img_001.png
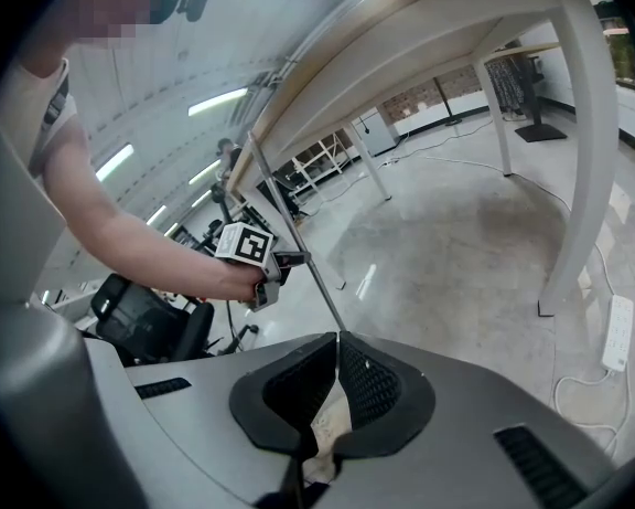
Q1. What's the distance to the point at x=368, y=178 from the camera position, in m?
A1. 1.96 metres

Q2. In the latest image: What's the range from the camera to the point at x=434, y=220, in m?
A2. 0.77 metres

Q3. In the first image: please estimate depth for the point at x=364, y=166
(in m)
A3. 2.56 metres

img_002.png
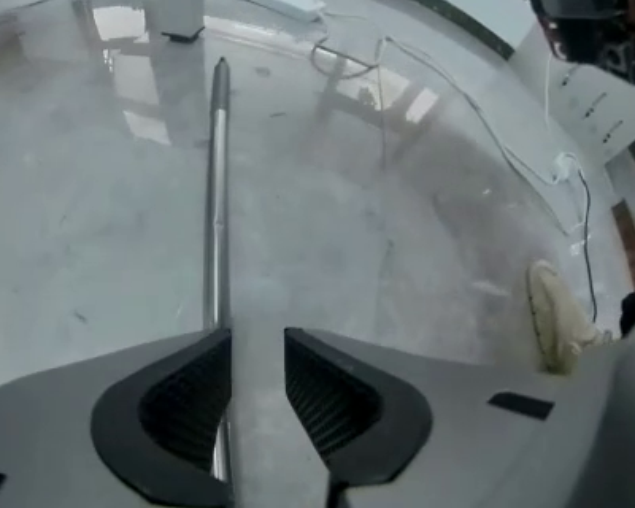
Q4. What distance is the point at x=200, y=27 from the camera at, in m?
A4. 0.23 metres

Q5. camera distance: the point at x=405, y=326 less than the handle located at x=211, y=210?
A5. No

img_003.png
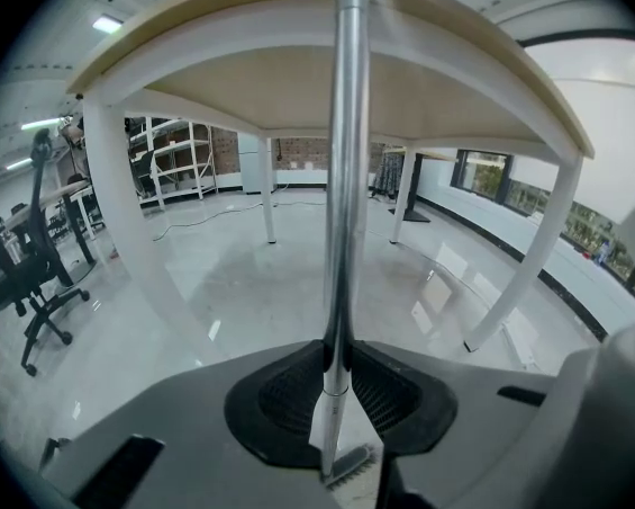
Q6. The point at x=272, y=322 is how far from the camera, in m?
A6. 0.61 metres

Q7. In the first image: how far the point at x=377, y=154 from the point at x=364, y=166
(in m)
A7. 0.39 metres

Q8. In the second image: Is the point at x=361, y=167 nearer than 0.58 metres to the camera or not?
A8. Yes

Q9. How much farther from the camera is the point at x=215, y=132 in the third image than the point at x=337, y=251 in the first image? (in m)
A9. 1.27 metres

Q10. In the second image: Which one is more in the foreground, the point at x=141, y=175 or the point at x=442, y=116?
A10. The point at x=141, y=175

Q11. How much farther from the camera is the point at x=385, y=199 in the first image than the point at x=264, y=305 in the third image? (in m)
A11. 0.59 metres

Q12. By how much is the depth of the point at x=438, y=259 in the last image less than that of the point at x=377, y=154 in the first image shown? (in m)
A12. 1.60 metres

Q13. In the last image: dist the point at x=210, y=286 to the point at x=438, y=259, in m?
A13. 1.37 metres

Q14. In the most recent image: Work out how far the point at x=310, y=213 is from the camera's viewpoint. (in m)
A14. 1.72 metres

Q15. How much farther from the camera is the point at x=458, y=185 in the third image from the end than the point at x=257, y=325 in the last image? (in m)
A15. 0.22 metres

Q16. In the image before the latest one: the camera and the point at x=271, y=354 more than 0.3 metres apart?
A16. No

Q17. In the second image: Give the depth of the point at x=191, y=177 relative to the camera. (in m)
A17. 0.18 metres

